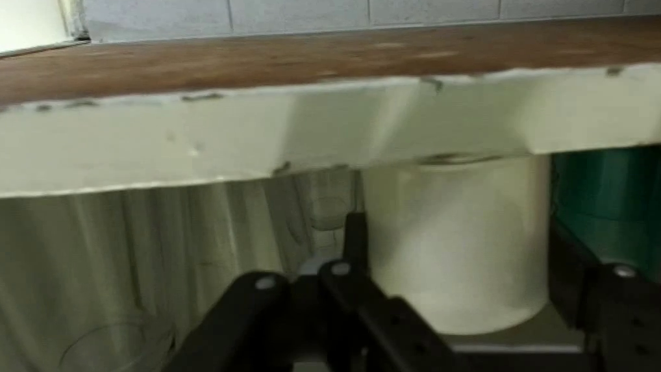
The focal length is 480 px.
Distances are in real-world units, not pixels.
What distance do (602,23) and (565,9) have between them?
0.208 ft

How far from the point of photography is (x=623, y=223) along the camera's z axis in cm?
39.1

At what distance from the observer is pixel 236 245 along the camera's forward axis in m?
0.245

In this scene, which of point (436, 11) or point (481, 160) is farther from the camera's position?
point (436, 11)

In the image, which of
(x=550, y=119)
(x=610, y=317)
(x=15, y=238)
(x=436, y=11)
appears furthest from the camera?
(x=436, y=11)

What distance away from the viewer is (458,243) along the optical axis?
0.127m

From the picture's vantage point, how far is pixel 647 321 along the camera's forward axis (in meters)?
0.090

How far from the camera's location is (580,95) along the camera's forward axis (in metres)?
0.115

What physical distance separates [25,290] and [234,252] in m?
0.095

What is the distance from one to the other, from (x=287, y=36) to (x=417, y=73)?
0.816 feet

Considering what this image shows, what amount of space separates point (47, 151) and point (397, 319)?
8.5 cm

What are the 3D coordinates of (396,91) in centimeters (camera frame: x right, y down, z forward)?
(1.6, -2.2, 11.1)

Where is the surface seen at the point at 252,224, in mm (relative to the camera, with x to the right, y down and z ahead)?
(-39, 19, 241)

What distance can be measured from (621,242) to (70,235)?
409mm

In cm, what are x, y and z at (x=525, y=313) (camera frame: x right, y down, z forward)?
(5.6, 3.7, 13.4)

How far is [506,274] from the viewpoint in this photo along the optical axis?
0.130 meters

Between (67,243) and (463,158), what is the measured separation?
7.72 inches

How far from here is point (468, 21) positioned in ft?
1.252

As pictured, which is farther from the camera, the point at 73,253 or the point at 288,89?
the point at 73,253

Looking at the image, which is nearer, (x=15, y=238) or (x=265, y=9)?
(x=15, y=238)

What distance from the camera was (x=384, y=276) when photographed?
0.141 meters

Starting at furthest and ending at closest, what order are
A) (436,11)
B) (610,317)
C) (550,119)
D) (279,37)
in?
(436,11) → (279,37) → (550,119) → (610,317)

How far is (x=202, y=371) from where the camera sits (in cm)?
8.9
